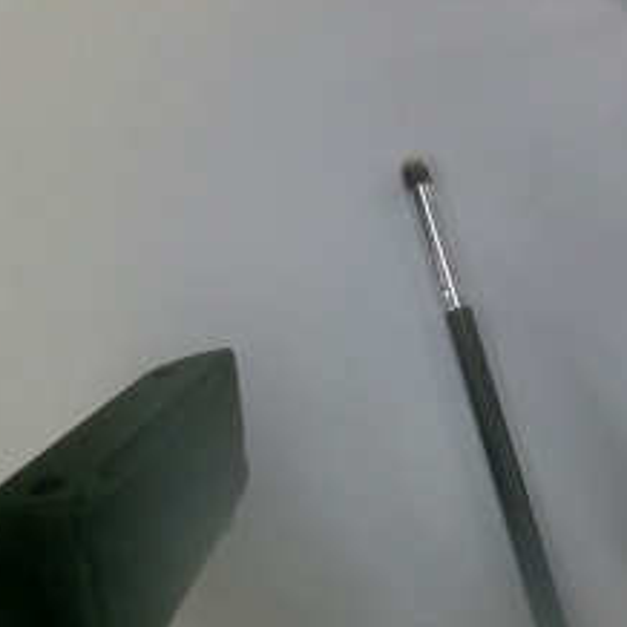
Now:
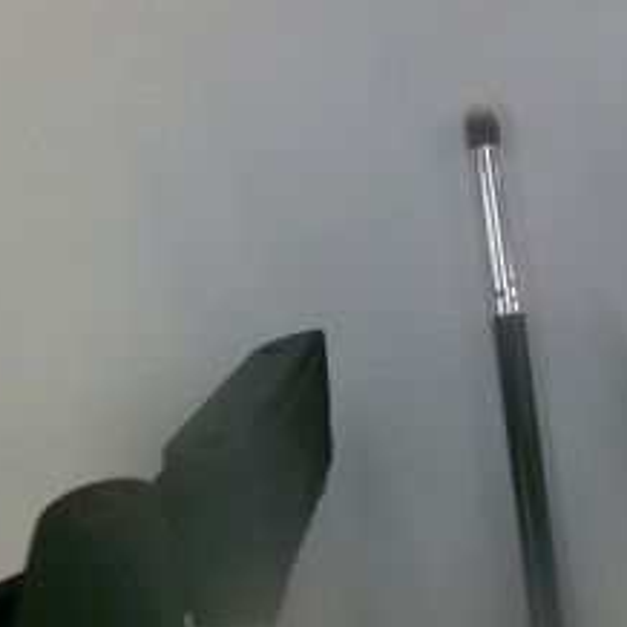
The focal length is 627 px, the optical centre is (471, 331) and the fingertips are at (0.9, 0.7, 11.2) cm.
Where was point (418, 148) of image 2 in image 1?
[366, 197]
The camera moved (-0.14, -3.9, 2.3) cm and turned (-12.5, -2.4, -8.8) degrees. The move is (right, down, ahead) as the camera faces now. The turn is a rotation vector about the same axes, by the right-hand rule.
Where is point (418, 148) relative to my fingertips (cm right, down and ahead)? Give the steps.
In image 1: (366, 197)
Lens distortion: small
Corrected for the turn = (366, 197) rotated by (12.5, 2.4, 8.8) degrees = (420, 32)
Shift in y = 32 - 148 = -116 px
Pixels from centre = 32 - 331 = -299 px
Depth = (focal length · move down - pixels from centre · move ahead) / shift = (627 · (-3.9) - (-299) · 2.3) / (-116) = (-2445.3 - (-687.7)) / (-116) = -1757.6 / (-116) = 15.2 cm
Right of the camera = (x - centre x) · depth / focal length = (418 - 471) · 15.2 / 627 = -1.3 cm
Down from the camera = (y - centre y) · depth / focal length = (148 - 331) · 15.2 / 627 = -4.4 cm
From the fingertips = (right, down, depth) - fingertips = (-1.3, -4.4, 15.2) - (0.9, 0.7, 11.2) = (-2.2, -5.1, 4.0) cm
Is that point where the fingertips would close? no
